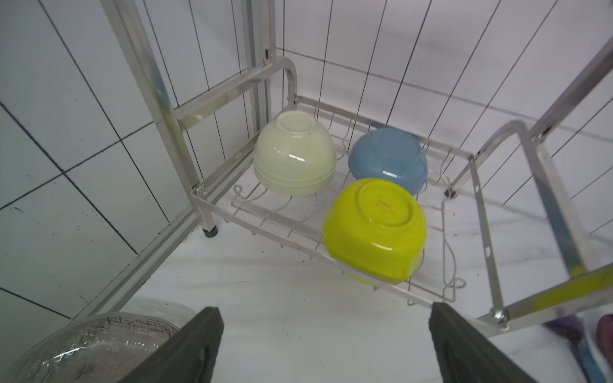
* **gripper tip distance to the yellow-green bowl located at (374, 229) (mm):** 114
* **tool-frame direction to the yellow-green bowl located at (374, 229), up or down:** down
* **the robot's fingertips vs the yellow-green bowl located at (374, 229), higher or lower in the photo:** lower
